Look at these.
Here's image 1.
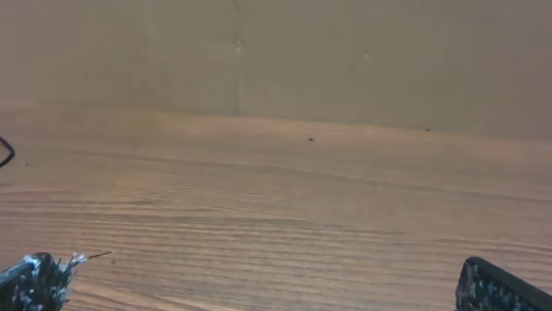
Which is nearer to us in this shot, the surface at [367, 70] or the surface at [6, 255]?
surface at [6, 255]

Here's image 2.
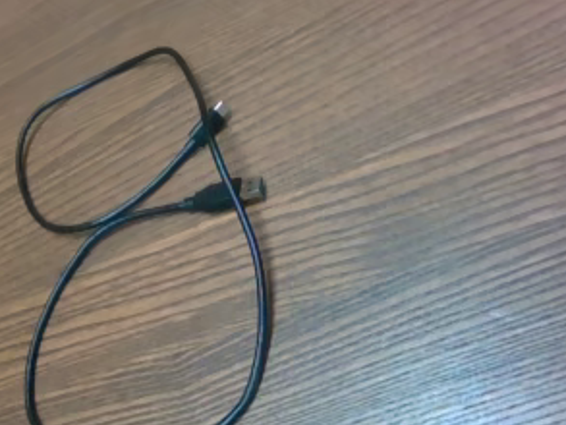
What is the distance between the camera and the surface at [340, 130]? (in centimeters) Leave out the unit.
36

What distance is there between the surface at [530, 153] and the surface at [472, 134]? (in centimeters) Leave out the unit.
3

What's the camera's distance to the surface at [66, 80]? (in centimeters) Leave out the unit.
47

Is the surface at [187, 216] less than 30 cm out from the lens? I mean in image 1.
nope

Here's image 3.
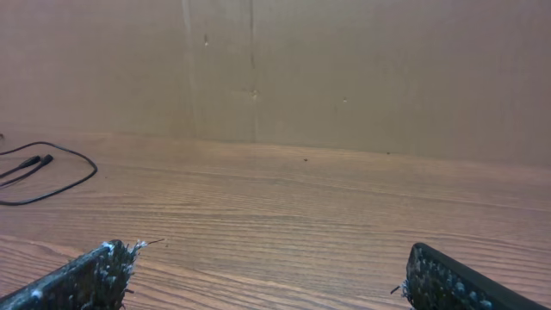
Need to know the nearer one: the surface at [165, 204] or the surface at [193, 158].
surface at [165, 204]

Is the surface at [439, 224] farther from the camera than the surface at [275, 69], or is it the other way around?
surface at [275, 69]

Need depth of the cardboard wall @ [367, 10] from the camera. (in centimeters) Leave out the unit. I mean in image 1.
54

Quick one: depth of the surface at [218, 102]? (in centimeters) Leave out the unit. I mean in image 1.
65

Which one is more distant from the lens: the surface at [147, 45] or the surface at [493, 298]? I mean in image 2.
surface at [147, 45]

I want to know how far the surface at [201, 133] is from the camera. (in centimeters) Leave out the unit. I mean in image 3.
67

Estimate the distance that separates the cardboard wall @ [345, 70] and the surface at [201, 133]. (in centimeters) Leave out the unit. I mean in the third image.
36

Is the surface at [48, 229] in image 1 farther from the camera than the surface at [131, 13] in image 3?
nope

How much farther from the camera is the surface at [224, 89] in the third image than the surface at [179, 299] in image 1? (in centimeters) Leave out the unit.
29

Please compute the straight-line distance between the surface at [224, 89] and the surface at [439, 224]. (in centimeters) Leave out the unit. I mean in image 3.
48

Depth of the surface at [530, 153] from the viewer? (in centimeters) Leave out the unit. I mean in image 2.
32

